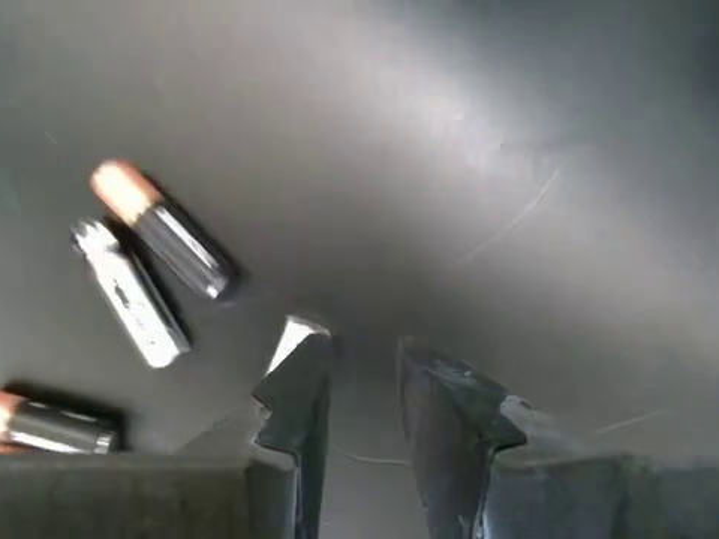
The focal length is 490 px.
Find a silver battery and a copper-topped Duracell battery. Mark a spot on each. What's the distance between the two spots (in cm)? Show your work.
Silver battery: at (123, 279), depth: about 15.1 cm
Copper-topped Duracell battery: at (134, 199), depth: about 14.8 cm
Gap in the image plane: about 2.5 cm
Depth gap = 15.1 - 14.8 = 0.3 cm
Distance = sqrt(gap in the image plane^2 + depth gap^2) = sqrt(2.5^2 + 0.3^2) = 2.5 cm
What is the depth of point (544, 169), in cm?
14.3
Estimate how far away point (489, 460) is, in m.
0.061
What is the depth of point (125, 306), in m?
0.151
